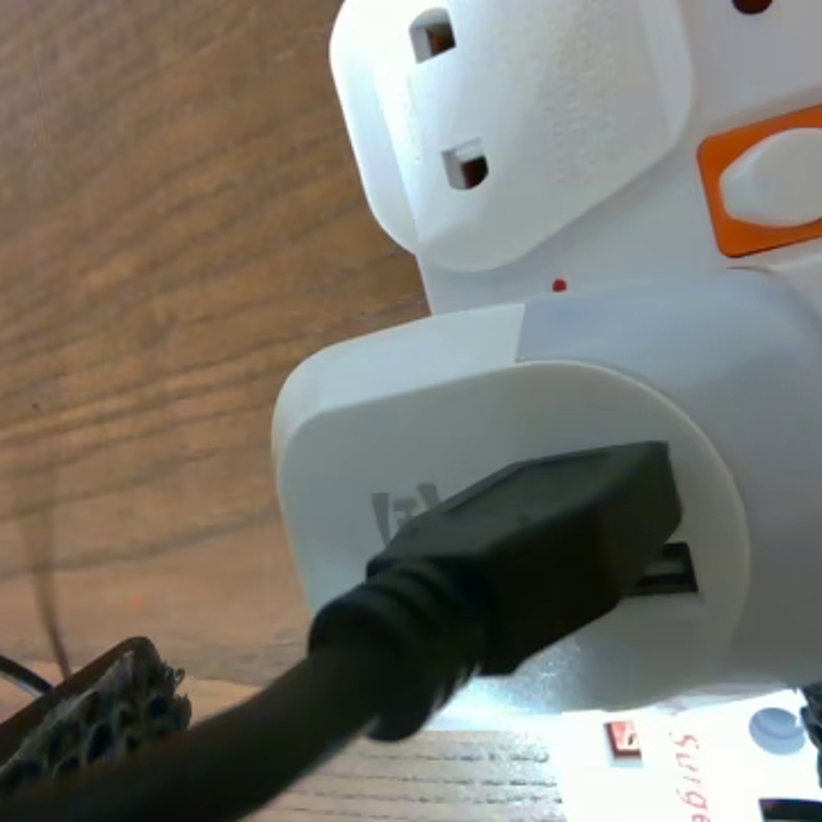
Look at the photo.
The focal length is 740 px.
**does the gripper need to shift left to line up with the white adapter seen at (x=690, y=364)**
No

